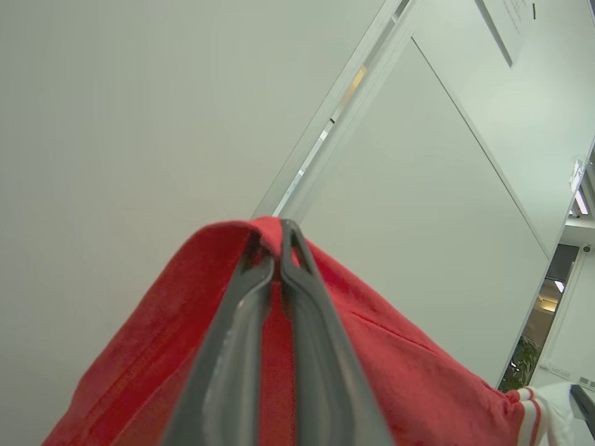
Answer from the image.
- farther from camera (pixel (162, 252) vs pixel (442, 30)): Pixel (442, 30)
- pixel (530, 83) to pixel (39, 257) dist: 42.6 inches
- camera depth of pixel (530, 83): 31.4 inches
- depth reading for pixel (496, 207): 31.4 inches
